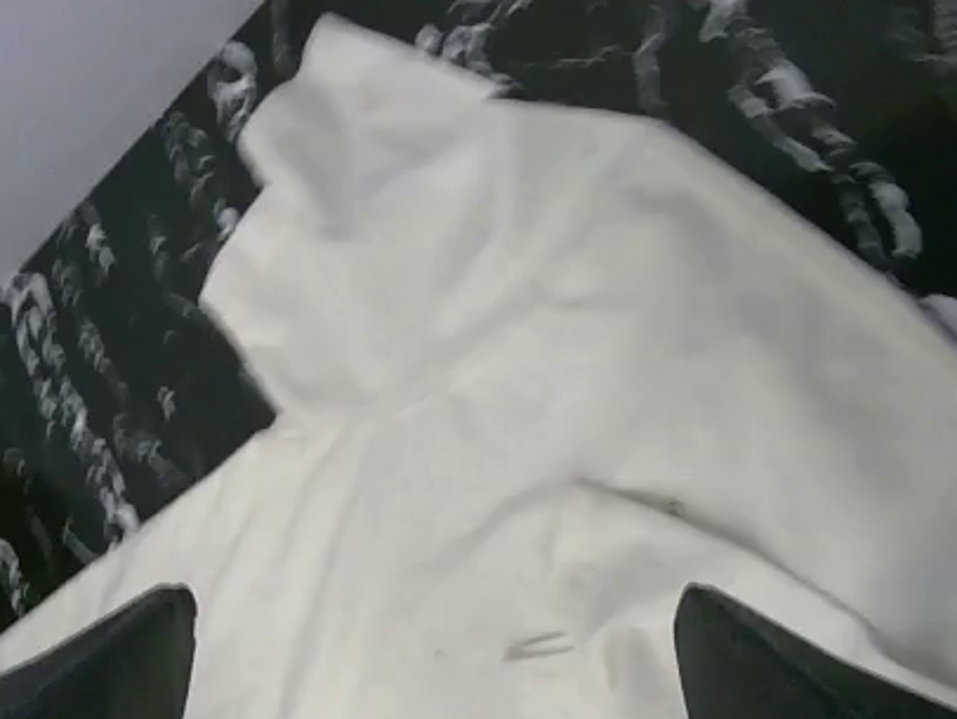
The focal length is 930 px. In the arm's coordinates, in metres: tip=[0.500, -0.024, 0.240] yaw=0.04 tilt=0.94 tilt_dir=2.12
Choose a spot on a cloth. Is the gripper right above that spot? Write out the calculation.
Cloth: pixel (578, 383)
Going straight down, the gripper lands at: (781, 489)
Error right in the picture ≈ -0.079 m
Error up in the picture ≈ 0.040 m
Picture right, in the arm's axes = (cos(yaw), sin(yaw)) = (cos(0.04), sin(0.04)) = (0.999, 0.040)
Picture up, in the arm's axes = (-sin(yaw), cos(yaw)) = (-0.040, 0.999)
Move = error right * picture right + error up * picture up = -0.079 * (0.999, 0.040) + 0.040 * (-0.040, 0.999) = (-0.081, 0.037) m
Target = tip + move = (0.500, -0.024) + (-0.081, 0.037) = (0.419, 0.013) m
Distance to move = sqrt((-0.081)^2 + 0.037^2) = 0.089 m
Lined up (within 0.02 m)? 0.089 >= 0.02, so no
